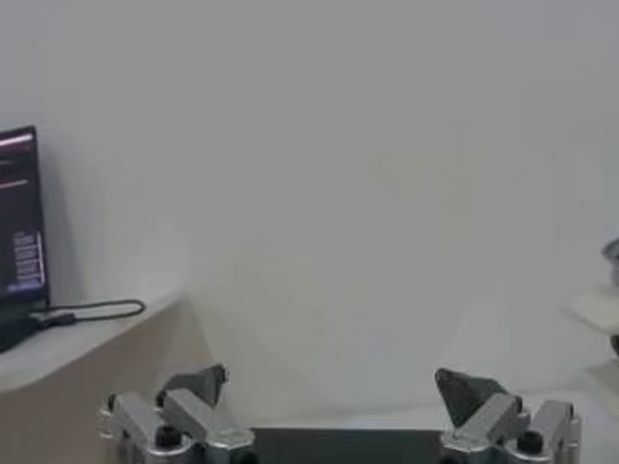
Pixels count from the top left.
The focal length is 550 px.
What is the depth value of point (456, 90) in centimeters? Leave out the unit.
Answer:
70.0
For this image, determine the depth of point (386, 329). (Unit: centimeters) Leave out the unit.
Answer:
73.2
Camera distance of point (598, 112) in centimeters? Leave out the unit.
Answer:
67.1
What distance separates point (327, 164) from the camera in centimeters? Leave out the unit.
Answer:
73.5
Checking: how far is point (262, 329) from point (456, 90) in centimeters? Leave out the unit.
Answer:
40.8
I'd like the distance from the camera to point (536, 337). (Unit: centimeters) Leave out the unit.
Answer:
69.8
